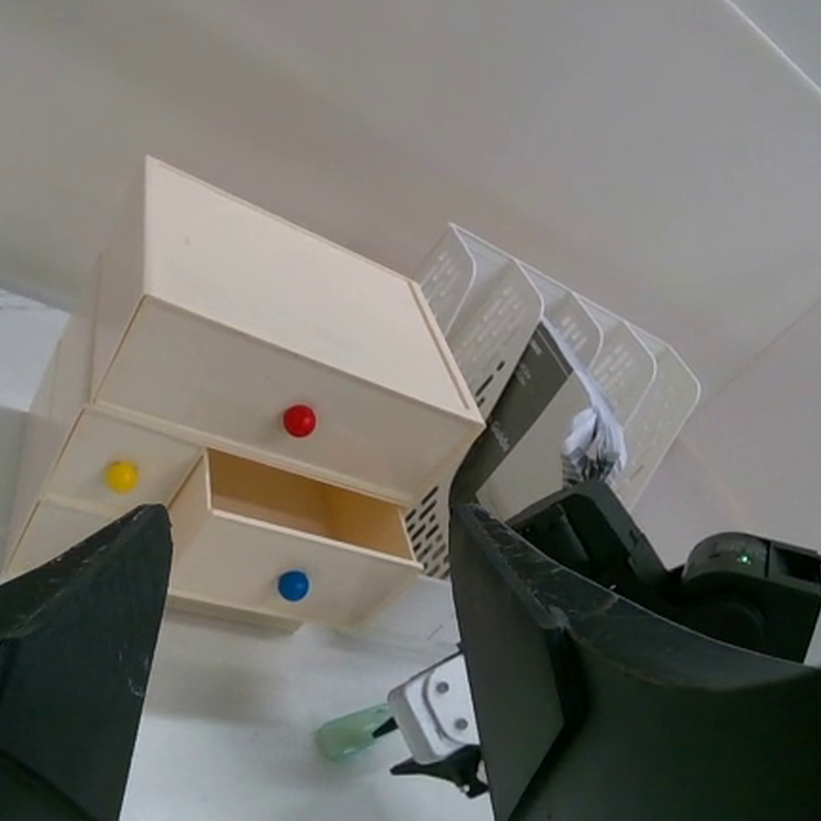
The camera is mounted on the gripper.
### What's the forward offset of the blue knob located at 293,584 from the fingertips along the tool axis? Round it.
13 cm

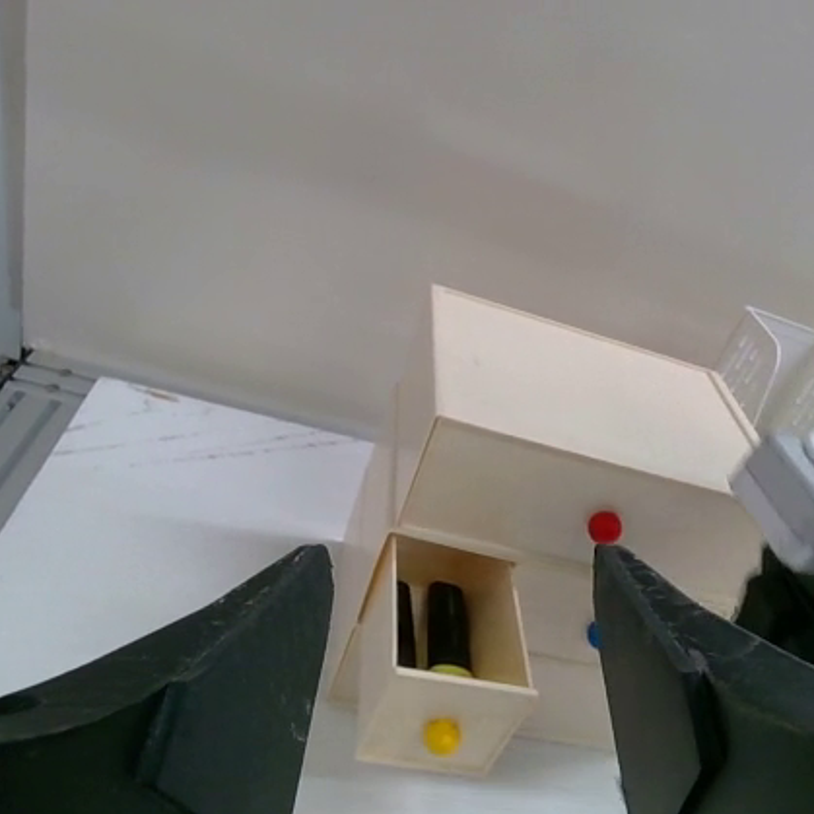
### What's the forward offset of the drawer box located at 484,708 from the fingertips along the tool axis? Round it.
7 cm

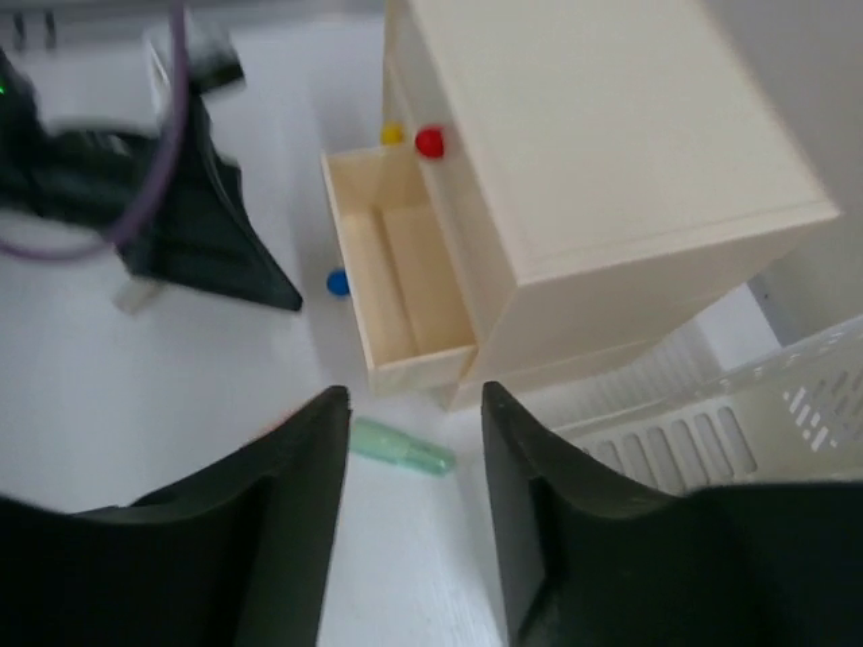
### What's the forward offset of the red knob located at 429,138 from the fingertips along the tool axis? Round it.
18 cm

